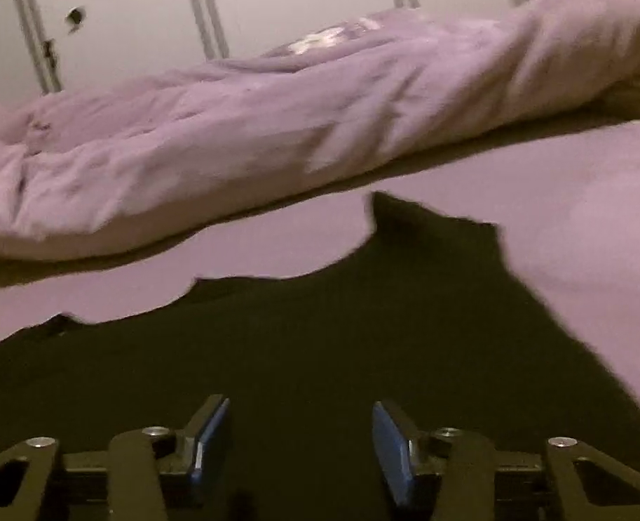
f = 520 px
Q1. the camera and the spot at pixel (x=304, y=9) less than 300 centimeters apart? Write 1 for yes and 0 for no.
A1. 1

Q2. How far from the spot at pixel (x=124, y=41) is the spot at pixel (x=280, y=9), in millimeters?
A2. around 703 millimeters

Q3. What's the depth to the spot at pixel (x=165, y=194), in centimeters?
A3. around 56.6 centimeters

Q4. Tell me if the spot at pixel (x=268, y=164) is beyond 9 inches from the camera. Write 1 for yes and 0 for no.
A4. 1

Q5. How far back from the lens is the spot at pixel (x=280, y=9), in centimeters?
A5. around 198.0 centimeters

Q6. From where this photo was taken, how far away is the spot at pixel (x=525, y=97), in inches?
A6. around 22.4 inches

